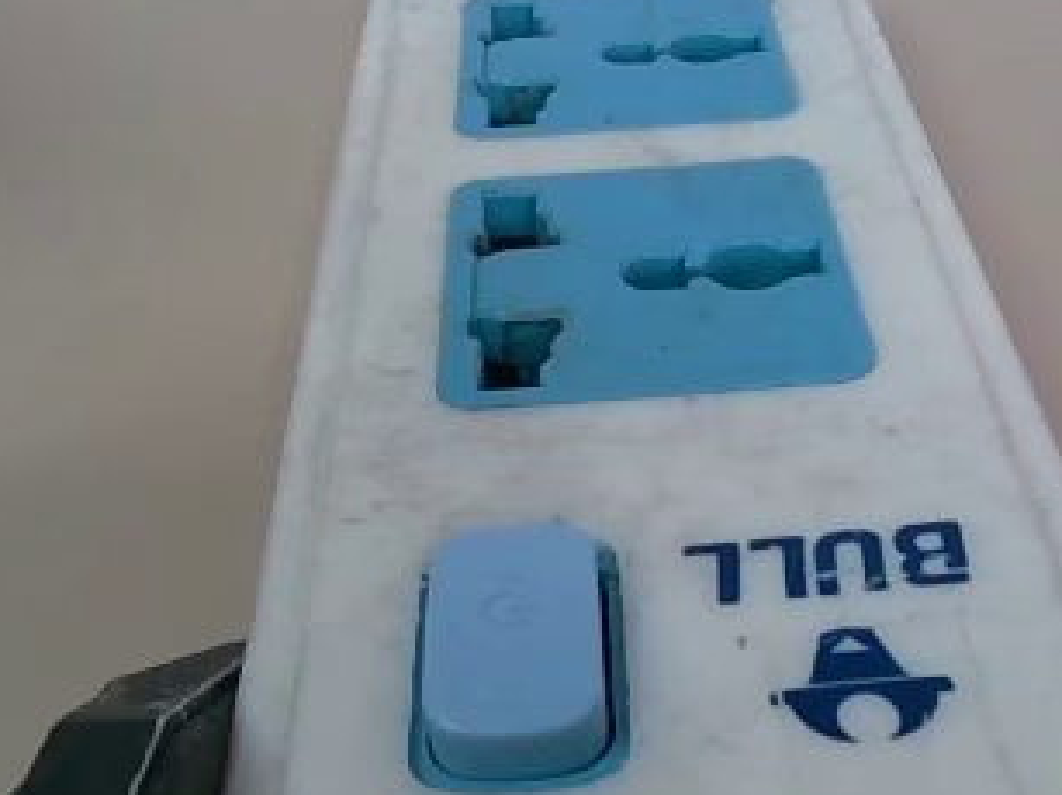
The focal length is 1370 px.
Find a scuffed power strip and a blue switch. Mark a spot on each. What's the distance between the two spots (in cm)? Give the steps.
Scuffed power strip: pixel (714, 772), depth ≈ 7.6 cm
Blue switch: pixel (513, 655), depth ≈ 7.7 cm
Gap across the image ≈ 1.3 cm
Depth gap = 7.7 − 7.6 = 0.1 cm
Straight-line distance = √(gap across the image² + depth gap²) = √(1.3² + 0.1²) = 1.3 cm
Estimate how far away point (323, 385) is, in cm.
10.5
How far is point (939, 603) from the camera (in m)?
0.08
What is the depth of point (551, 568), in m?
0.08
